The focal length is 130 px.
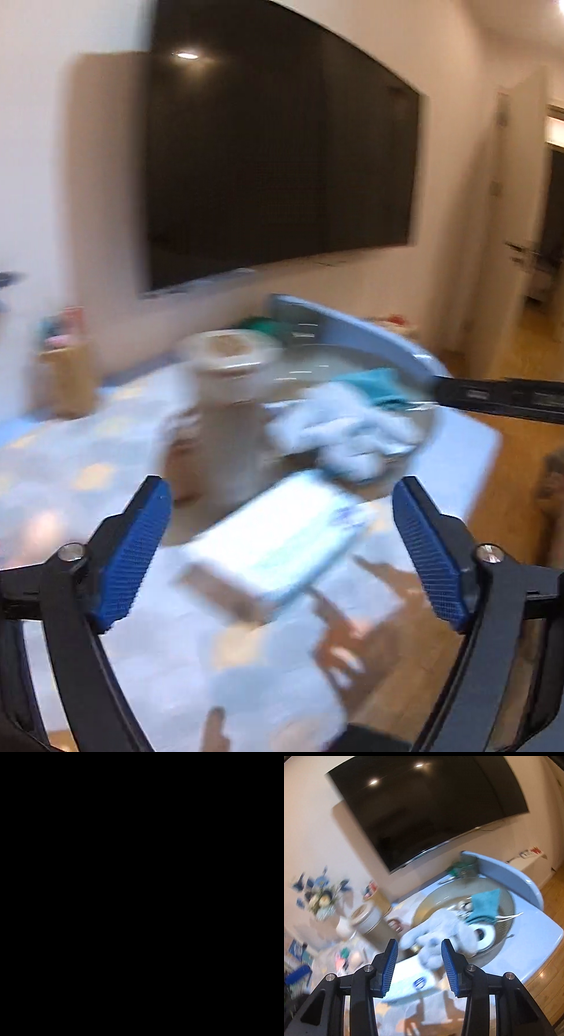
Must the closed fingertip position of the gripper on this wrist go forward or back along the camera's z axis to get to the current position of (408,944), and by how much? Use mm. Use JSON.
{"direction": "forward", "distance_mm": 146}

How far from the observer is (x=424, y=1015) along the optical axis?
7.72 inches

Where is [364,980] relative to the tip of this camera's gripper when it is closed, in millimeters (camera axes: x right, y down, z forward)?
(-29, -1, -67)

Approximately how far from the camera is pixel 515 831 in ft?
2.26

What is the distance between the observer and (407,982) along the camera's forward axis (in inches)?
9.11

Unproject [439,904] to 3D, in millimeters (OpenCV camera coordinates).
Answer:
(50, 28, 431)

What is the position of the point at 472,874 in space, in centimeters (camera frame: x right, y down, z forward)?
(18.4, -8.5, 47.4)

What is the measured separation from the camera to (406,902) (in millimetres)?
580

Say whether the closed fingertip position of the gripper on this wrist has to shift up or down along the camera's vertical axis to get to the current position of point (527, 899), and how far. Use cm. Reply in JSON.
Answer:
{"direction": "up", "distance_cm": 4.6}

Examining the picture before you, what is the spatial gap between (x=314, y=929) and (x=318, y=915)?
0.24 metres

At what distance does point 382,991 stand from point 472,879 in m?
0.41

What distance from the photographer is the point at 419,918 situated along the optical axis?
0.39m

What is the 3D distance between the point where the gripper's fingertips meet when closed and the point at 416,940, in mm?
161

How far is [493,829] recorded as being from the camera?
639 mm

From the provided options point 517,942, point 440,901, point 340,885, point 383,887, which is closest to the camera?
point 517,942

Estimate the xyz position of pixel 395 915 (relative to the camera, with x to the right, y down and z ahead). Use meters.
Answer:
(-0.116, 0.078, 0.539)

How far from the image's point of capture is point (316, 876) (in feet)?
1.55

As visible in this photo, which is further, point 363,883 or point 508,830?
point 508,830

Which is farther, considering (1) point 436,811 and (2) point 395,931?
(1) point 436,811

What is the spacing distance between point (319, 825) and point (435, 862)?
587 mm

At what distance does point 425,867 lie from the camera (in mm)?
638

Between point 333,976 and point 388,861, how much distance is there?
0.47 metres

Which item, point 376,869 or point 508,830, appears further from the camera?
point 508,830

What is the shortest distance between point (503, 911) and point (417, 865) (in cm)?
43.4

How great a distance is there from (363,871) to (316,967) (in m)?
0.61

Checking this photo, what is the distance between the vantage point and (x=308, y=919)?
1.760 feet

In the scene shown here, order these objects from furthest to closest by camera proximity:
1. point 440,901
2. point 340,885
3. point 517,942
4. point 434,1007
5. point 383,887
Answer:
1. point 383,887
2. point 340,885
3. point 440,901
4. point 517,942
5. point 434,1007
